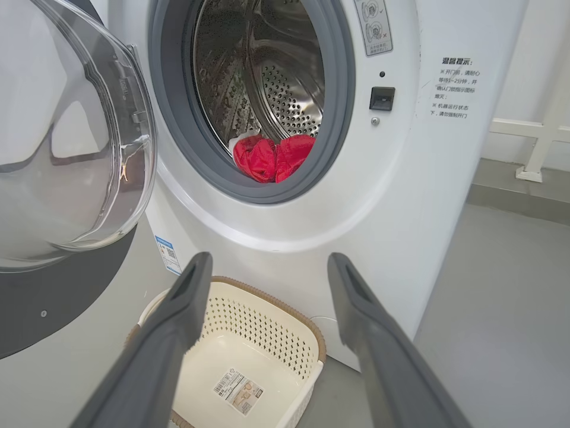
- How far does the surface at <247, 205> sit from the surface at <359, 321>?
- 443 mm
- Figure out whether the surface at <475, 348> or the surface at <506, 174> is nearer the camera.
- It looks like the surface at <475, 348> is nearer.
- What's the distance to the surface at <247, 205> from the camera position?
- Around 509 mm.
